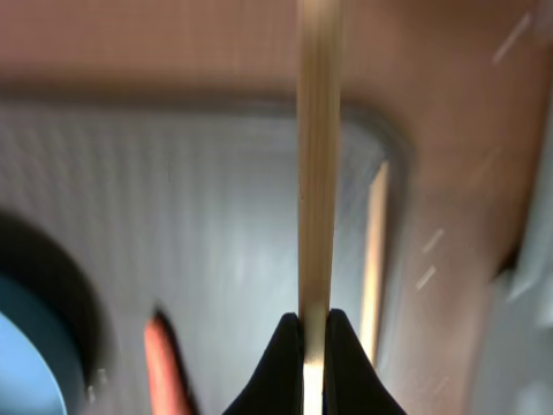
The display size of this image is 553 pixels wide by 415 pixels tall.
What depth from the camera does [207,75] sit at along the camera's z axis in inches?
9.05

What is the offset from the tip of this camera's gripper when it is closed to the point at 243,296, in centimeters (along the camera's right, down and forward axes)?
(-2.9, 3.0, 17.6)

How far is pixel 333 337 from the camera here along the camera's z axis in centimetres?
7.6

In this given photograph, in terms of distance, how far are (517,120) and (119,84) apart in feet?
0.795

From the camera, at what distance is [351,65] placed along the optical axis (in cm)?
21.3

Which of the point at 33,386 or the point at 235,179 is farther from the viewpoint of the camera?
the point at 33,386

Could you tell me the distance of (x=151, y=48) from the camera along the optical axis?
0.230 m

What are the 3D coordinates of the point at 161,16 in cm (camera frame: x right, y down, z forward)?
(-6.7, -11.2, 22.3)

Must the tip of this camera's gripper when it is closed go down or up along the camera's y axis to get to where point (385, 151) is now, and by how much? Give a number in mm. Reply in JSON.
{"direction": "up", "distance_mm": 68}

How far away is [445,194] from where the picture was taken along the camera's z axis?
22.7 centimetres

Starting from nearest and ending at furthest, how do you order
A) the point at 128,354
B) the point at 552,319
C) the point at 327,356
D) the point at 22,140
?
1. the point at 327,356
2. the point at 552,319
3. the point at 22,140
4. the point at 128,354

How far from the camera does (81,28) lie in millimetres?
233

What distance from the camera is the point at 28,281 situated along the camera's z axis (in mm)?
297

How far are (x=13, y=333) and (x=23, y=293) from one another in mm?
62

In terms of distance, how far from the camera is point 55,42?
0.782 ft

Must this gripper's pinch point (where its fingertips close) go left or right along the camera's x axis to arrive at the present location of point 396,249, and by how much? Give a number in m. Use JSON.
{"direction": "right", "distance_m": 0.074}

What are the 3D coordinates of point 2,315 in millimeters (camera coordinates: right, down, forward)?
(-173, 69, 248)

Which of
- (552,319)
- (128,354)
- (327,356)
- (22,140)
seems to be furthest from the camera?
(128,354)

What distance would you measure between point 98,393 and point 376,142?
303 millimetres

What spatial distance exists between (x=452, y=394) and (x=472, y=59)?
9.26 inches

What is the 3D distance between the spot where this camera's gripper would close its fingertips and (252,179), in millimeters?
159

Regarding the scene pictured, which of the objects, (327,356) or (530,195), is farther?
(530,195)

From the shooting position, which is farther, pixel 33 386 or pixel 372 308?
pixel 33 386

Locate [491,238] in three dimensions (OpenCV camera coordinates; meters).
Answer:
(0.138, 0.020, 0.230)

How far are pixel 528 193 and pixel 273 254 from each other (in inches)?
6.52

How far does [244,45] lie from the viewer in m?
0.221

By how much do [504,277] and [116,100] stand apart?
275mm
